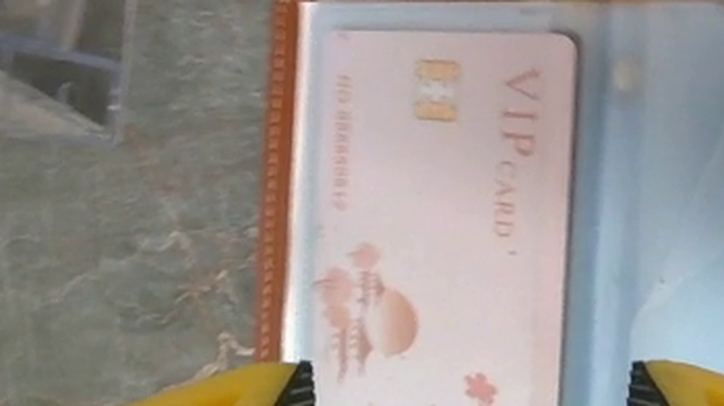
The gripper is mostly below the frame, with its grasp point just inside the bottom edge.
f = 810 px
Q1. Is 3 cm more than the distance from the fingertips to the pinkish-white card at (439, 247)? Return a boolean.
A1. False

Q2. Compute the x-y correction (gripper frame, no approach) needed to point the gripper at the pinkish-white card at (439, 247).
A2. 0.6 cm left and 2.1 cm down

